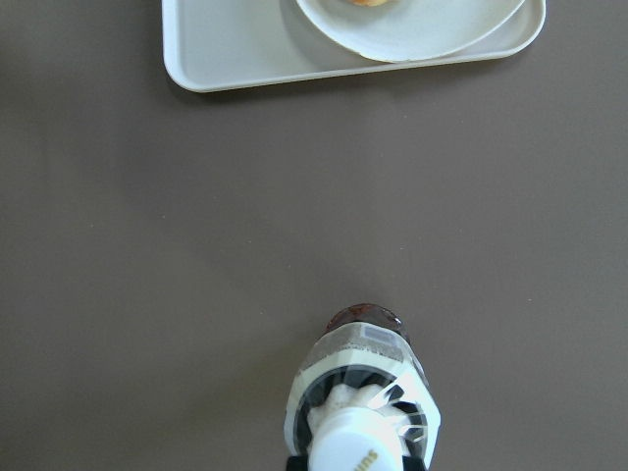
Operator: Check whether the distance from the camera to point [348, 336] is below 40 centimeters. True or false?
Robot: True
